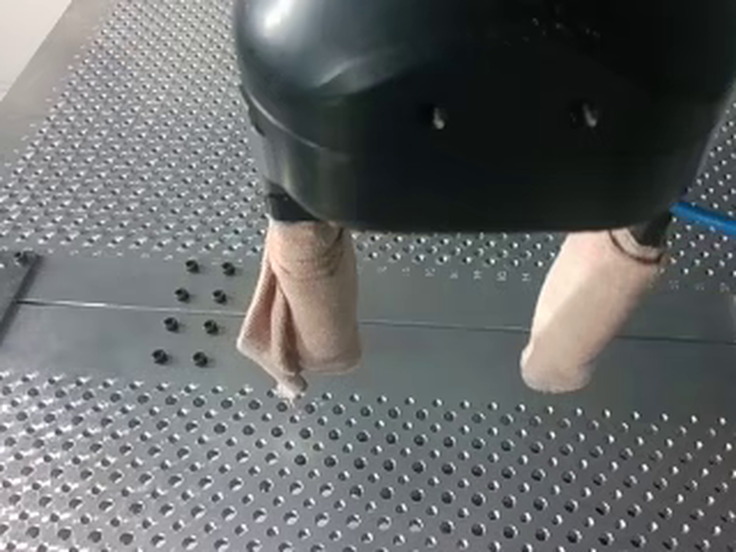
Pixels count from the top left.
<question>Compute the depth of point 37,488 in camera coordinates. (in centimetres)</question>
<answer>47.7</answer>
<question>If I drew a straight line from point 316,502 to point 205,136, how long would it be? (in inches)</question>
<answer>15.7</answer>
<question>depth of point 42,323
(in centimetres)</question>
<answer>56.3</answer>
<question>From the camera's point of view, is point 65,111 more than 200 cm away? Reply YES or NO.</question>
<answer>NO</answer>
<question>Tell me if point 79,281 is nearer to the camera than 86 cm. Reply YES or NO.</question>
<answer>YES</answer>
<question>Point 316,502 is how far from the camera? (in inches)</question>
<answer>17.9</answer>
